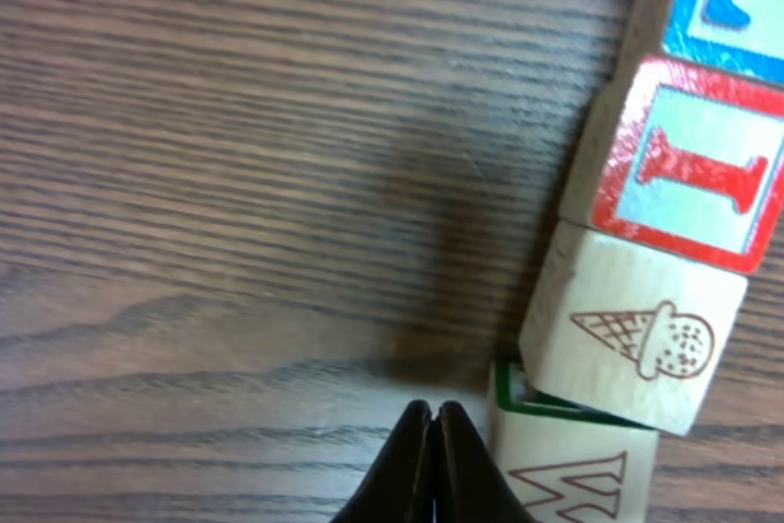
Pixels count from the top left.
### Going by the picture from the wrist, should the gripper shift up or shift down to point at the ice-cream block at (629, 321)?
up

### Going by the picture from the wrist, should the gripper shift up or shift down to point at the red-faced block at (697, 136)?
up

### Going by the picture from the wrist, should the gripper shift up or shift down to point at the blue block at (700, 46)?
up

### If I wanted my jaws lined up with the blue block at (700, 46), how far would I slide sideways?
43 mm right

### teleop check: sideways distance from claw to the red-faced block at (697, 136)?
44 mm right

### How far forward until the jaws are level with the blue block at (700, 46)?
14 mm

### Is the ice-cream block at (629, 321) right of the gripper or left of it?
right

